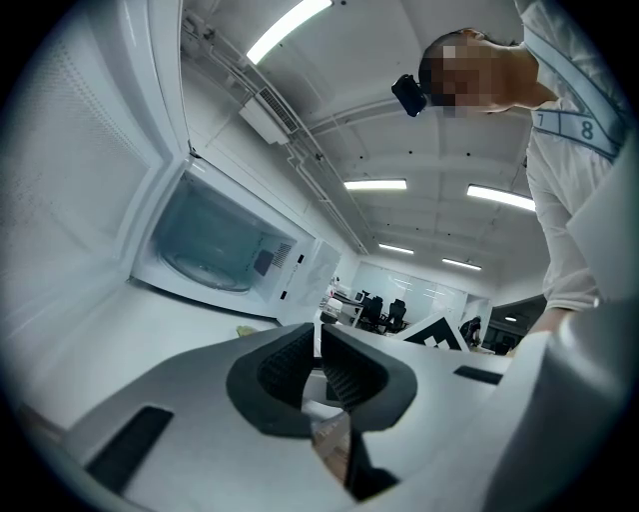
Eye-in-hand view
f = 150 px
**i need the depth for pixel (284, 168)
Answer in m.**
3.05 m

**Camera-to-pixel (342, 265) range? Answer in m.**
5.89 m

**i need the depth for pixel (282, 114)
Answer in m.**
1.85 m

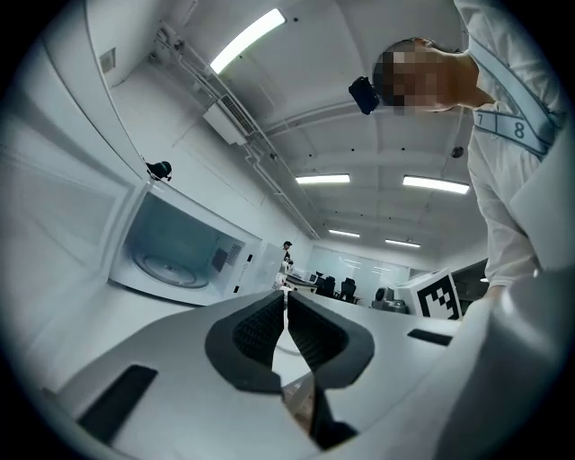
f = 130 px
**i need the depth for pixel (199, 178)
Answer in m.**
2.40 m

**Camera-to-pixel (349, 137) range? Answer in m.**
2.32 m

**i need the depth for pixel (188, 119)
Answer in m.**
1.83 m

